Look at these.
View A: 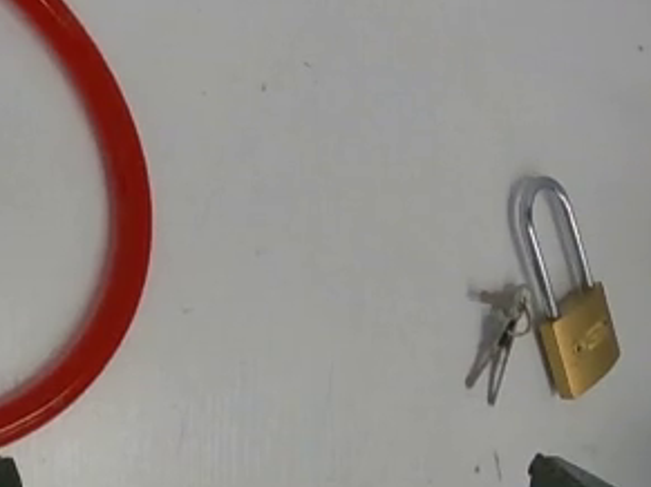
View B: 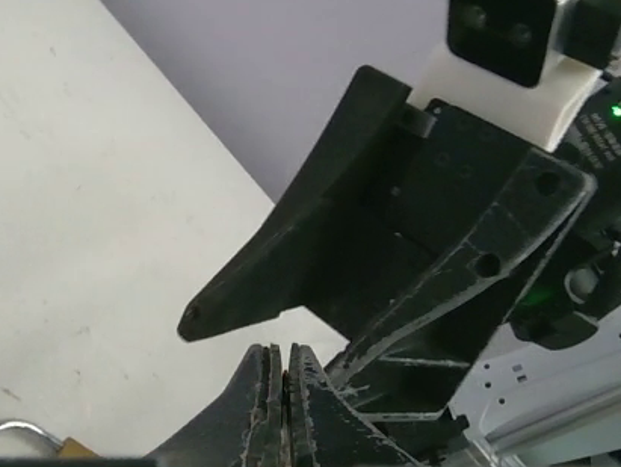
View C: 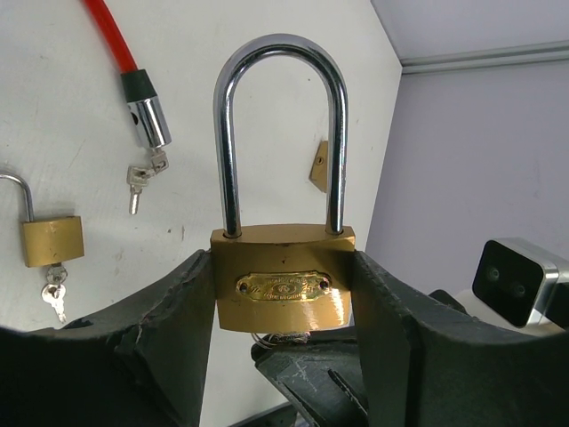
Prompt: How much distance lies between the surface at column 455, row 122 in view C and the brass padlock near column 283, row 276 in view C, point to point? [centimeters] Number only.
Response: 74.9

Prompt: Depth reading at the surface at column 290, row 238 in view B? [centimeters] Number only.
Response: 21.0

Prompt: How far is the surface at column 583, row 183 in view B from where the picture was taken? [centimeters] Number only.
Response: 19.0

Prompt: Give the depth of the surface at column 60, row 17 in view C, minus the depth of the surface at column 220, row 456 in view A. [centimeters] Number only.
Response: -9.0

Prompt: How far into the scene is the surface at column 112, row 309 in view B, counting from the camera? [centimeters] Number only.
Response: 50.5

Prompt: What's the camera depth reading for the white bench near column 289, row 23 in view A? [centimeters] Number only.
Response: 37.7

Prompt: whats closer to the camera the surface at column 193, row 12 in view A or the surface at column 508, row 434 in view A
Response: surface at column 193, row 12 in view A

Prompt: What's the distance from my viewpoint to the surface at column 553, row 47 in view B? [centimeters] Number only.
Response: 20.4

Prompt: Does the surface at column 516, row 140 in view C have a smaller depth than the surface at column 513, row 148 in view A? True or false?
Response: false

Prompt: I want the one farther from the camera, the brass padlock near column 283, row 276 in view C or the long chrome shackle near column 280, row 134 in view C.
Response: long chrome shackle

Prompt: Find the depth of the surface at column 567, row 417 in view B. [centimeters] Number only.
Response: 85.8

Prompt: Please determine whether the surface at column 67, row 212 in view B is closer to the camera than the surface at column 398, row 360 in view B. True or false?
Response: false

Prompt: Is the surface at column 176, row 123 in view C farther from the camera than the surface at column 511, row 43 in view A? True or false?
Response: false

